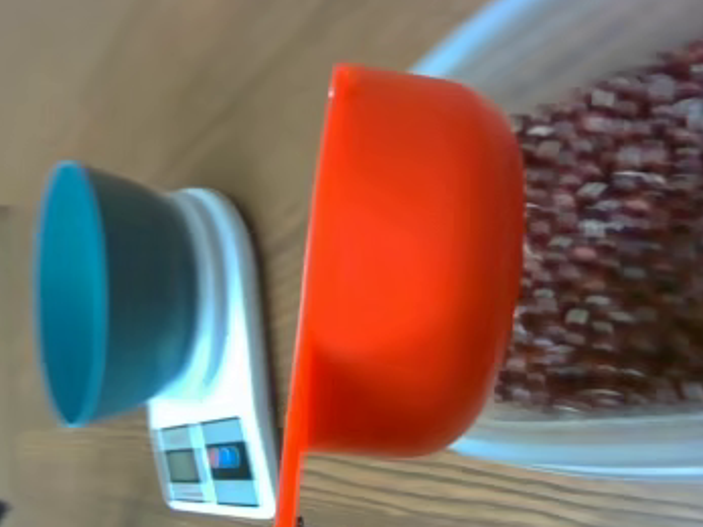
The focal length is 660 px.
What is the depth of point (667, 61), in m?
0.173
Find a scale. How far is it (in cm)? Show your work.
Location: (211, 410)
Endpoints: (186, 189), (221, 513)
Apparent span = √((221 - 186)² + (513 - 189)²) = 326 px
Physical span ≈ 21.2 cm
Distance from the camera = focal length · physical span / apparent span = 660 · 21.2 / 326 = 42.9 cm
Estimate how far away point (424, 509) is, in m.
0.296
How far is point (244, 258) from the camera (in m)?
0.398
